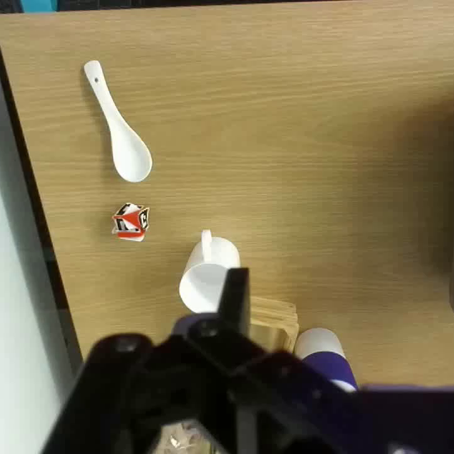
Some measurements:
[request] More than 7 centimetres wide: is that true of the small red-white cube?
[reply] No
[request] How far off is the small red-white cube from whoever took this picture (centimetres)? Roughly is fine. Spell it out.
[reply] Fifty-six centimetres
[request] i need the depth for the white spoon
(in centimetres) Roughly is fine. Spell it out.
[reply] Fifty-four centimetres
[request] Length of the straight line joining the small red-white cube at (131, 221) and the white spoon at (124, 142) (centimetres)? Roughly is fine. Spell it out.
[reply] Nine centimetres
